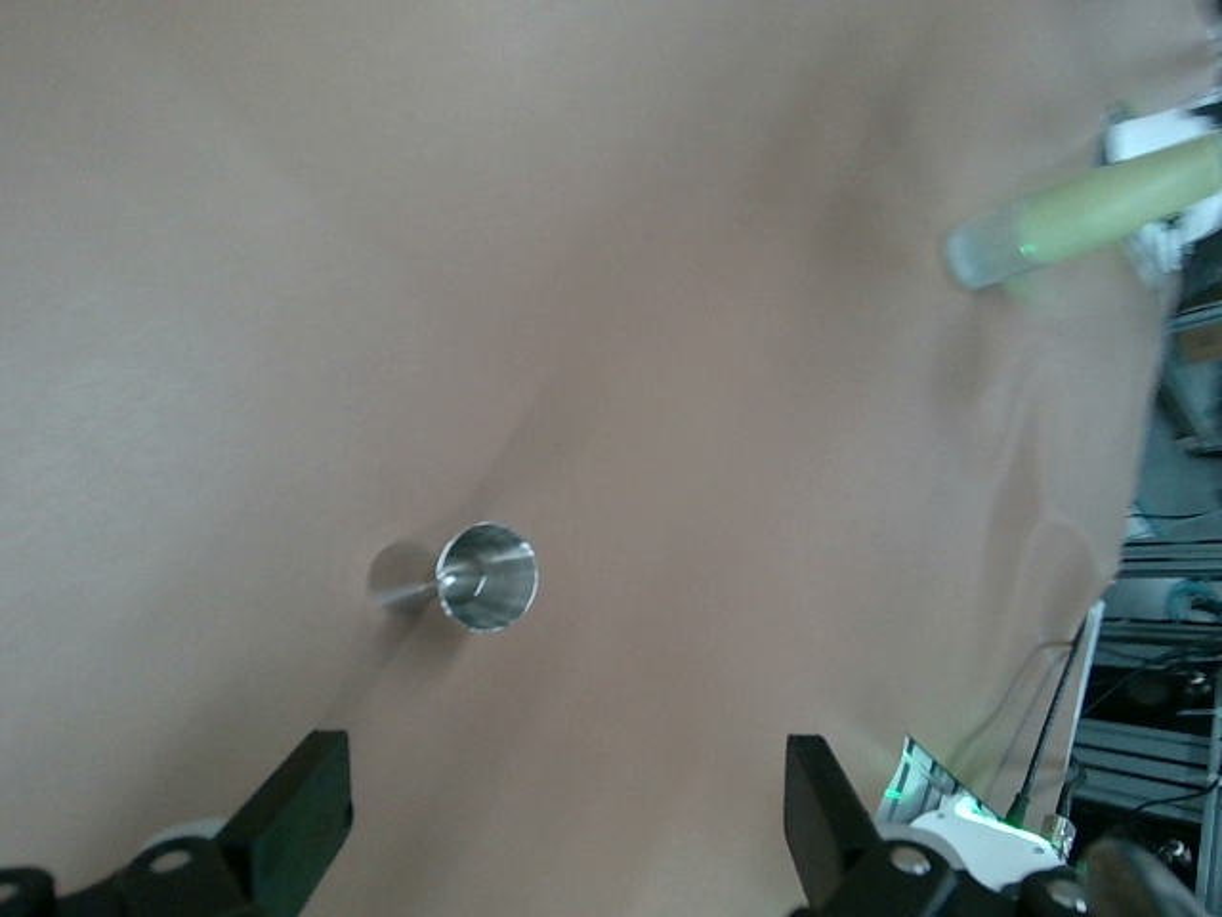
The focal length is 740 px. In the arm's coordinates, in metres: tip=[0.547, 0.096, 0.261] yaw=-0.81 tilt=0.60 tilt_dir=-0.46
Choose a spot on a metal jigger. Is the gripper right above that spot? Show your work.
Metal jigger: pixel (482, 581)
Going straight down, the gripper lands at: (327, 634)
Offset right in the picture ≈ 0.048 m
Offset up in the picture ≈ 0.029 m
Picture right, in the arm's axes = (cos(yaw), sin(yaw)) = (cos(-0.81), sin(-0.81)) = (0.689, -0.724)
Picture up, in the arm's axes = (-sin(yaw), cos(yaw)) = (0.724, 0.689)
Move = offset right · picture right + offset up · picture up = 0.048 · (0.689, -0.724) + 0.029 · (0.724, 0.689) = (0.054, -0.015) m
New position = tip + move = (0.547, 0.096) + (0.054, -0.015) = (0.601, 0.081) m
Length of the move = √(0.054² + (-0.015)²) = 0.056 m
Lined up (within 0.02 m)? 0.056 ≥ 0.02, so no
